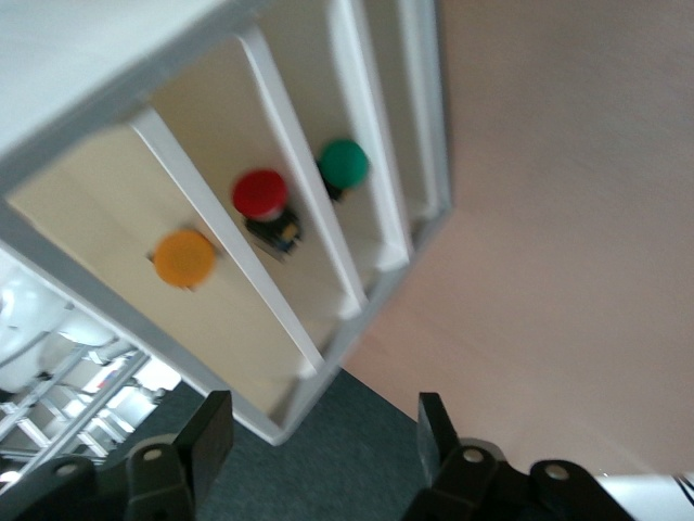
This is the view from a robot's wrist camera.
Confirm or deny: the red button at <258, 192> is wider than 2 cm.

Yes

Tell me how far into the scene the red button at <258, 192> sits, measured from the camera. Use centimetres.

29.2

